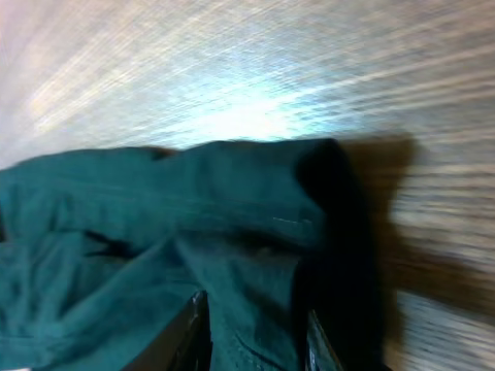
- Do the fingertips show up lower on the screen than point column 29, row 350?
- No.
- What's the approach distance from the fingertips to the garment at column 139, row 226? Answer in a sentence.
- The garment at column 139, row 226 lies ahead of the gripper tips, along the gripper axis, by 9.2 centimeters.
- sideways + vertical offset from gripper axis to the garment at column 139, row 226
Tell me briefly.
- Shift 7.1 centimeters left and 3.0 centimeters down.
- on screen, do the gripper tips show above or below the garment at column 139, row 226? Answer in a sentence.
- The gripper tips appear below the garment at column 139, row 226 in the image.
